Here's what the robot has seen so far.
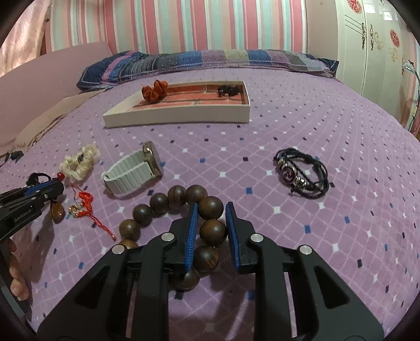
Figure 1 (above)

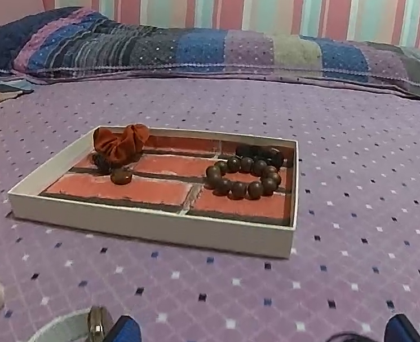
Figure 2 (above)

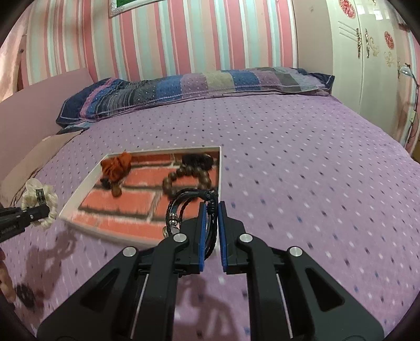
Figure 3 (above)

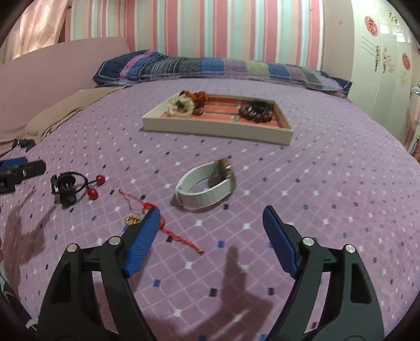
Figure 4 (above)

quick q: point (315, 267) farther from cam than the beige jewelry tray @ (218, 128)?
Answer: no
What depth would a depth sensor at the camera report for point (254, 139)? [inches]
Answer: 12.3
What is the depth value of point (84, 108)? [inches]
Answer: 23.9
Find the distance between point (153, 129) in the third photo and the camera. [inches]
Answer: 23.2
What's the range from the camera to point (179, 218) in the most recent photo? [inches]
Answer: 6.9
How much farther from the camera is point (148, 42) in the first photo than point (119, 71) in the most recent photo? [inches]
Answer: 9.6
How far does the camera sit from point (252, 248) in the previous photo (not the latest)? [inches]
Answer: 2.5
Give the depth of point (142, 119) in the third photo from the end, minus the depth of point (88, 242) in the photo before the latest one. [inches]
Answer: 19.3
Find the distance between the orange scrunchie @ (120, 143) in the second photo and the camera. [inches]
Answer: 19.3
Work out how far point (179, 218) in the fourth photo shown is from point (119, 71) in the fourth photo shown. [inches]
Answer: 56.0
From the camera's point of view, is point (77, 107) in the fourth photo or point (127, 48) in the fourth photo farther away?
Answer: point (127, 48) in the fourth photo
